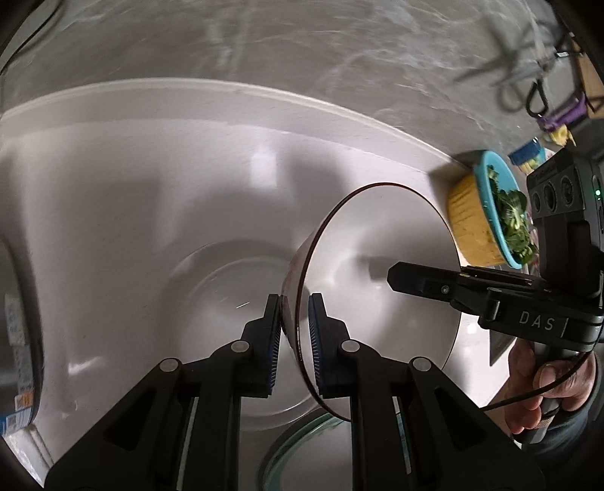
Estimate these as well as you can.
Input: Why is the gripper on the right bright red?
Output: It isn't red; it's black
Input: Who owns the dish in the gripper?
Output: Can't tell from the photo
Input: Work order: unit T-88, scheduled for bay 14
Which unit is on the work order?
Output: T-88
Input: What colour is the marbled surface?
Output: Grey
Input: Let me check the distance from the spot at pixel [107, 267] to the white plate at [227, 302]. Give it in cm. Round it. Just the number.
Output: 16
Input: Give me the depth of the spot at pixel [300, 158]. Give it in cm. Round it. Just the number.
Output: 35
